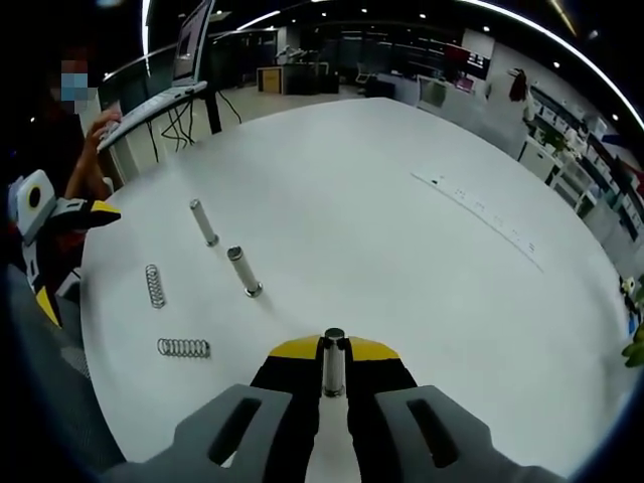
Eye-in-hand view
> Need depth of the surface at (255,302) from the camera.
7.1 in
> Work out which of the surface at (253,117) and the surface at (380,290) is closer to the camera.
the surface at (380,290)
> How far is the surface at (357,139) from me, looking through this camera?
16.4 in
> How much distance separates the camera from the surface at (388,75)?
127.7 in
